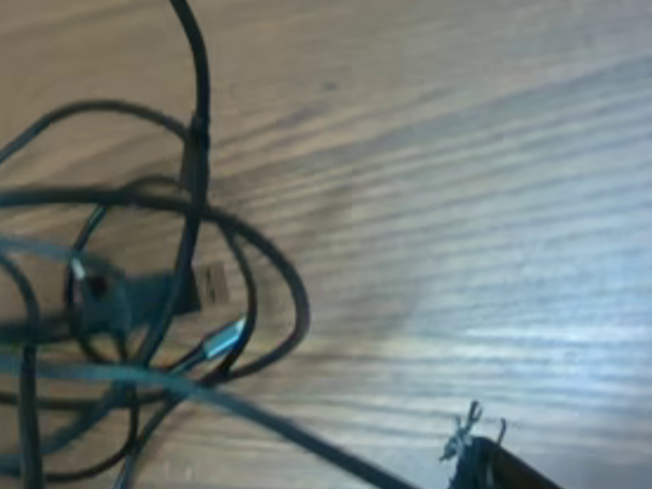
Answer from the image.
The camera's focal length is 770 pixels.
What's the distance between pixel (41, 168) and pixel (374, 93), in cm?
roughly 21.1 centimeters
Depth of pixel (374, 93) from the viewer, in cm?
roughly 40.1 centimeters
What's the distance to pixel (41, 168) from the camera position, in cm?
roughly 45.7 centimeters
the camera and pixel (461, 402) more than 70 centimeters apart?
no
Can you estimate how far pixel (388, 194) is from pixel (461, 402), in cm?
roughly 10.3 centimeters
